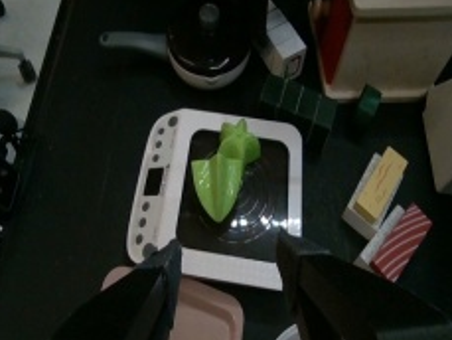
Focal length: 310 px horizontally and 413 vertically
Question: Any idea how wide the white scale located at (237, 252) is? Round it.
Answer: 0.18 m

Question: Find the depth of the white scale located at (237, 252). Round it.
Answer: 0.32 m

